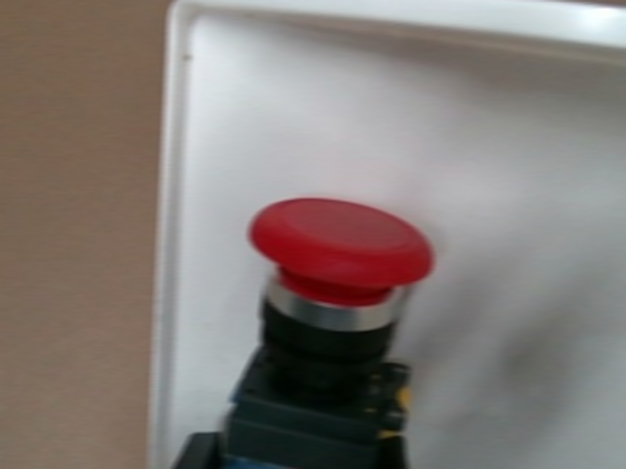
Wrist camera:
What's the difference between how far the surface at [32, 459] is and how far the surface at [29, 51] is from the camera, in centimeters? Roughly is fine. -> ~7 cm
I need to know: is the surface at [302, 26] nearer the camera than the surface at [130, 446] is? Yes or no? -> yes
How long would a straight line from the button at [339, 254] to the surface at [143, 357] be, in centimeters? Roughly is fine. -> ~24 cm
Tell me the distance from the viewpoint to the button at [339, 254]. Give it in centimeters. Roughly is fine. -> ~13 cm
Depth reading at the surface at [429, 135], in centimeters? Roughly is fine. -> ~15 cm
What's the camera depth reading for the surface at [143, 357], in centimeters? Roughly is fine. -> ~35 cm
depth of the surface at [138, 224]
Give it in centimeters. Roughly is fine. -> ~33 cm
